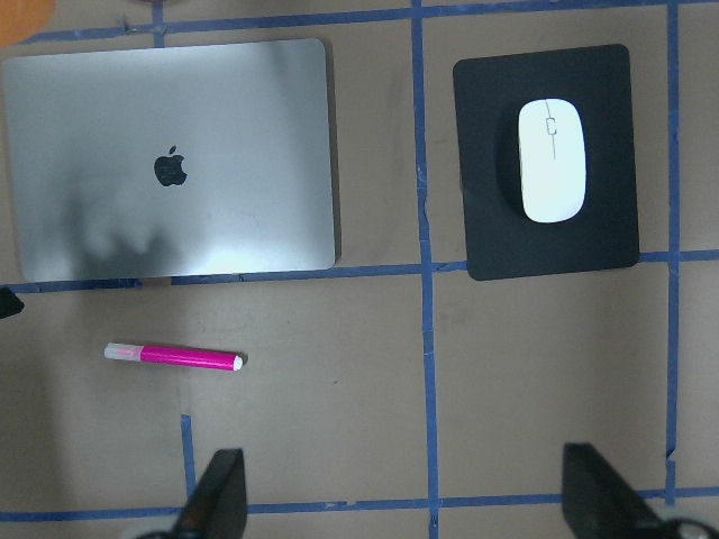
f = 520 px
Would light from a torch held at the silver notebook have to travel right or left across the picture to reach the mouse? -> right
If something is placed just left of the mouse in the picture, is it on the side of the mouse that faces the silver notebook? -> yes
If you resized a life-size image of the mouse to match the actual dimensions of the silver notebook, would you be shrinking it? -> no
